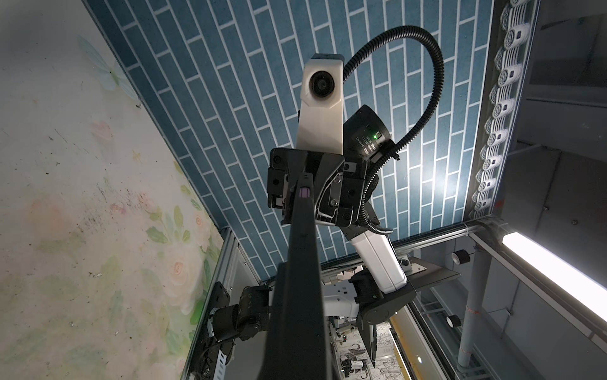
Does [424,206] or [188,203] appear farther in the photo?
[424,206]

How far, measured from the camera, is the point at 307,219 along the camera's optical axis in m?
0.101

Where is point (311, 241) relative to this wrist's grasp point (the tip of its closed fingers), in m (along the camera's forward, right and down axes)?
(-0.006, 0.007, -0.038)

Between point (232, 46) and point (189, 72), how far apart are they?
12.1 centimetres

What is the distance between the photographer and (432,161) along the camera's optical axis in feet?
2.188

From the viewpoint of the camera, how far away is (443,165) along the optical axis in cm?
67.5

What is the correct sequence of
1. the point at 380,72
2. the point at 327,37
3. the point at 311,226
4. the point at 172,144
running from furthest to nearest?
the point at 172,144
the point at 380,72
the point at 327,37
the point at 311,226

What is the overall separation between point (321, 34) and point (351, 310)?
578 millimetres

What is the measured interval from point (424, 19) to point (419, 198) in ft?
1.529

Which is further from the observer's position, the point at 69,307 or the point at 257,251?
the point at 257,251

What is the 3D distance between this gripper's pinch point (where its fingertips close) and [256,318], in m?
0.394

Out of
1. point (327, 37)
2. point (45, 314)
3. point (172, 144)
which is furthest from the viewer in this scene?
point (172, 144)

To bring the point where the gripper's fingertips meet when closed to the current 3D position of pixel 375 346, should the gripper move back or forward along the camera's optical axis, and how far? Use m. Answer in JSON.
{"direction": "back", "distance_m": 0.018}

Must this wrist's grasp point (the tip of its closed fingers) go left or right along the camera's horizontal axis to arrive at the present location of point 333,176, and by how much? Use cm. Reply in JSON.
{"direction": "right", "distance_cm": 3.3}

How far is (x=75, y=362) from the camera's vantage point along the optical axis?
239 millimetres

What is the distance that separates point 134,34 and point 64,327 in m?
0.547

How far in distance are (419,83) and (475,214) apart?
0.527 metres

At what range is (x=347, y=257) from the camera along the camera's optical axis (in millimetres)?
838

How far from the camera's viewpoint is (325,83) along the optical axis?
165mm

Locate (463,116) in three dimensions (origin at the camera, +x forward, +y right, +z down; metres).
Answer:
(0.602, 0.476, -0.242)

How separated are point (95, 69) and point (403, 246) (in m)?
0.949

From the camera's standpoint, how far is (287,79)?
531 mm

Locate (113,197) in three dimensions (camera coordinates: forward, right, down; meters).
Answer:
(0.344, -0.294, -0.017)

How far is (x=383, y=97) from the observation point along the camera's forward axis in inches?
22.27

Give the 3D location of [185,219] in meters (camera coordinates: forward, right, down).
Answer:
(0.513, -0.265, 0.027)

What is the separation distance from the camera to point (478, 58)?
0.535 metres
